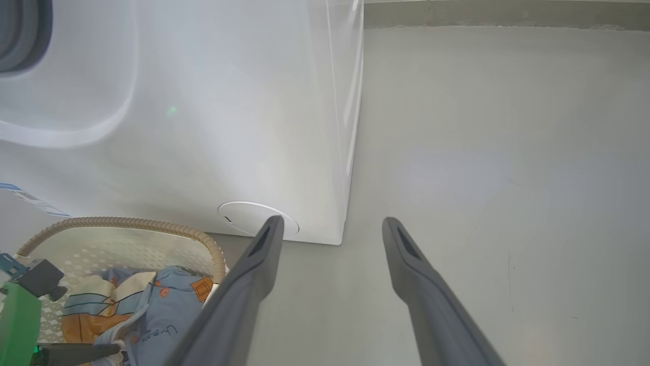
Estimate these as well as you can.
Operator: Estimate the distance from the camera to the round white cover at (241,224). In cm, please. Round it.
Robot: 34 centimetres
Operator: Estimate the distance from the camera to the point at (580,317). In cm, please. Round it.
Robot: 28 centimetres
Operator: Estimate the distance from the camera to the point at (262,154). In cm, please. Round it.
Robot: 21 centimetres
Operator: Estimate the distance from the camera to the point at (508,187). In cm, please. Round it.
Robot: 40 centimetres
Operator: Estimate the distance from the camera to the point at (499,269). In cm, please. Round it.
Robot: 33 centimetres
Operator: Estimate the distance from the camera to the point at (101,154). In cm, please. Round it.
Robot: 25 centimetres
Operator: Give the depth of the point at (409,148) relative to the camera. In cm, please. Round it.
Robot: 47 centimetres
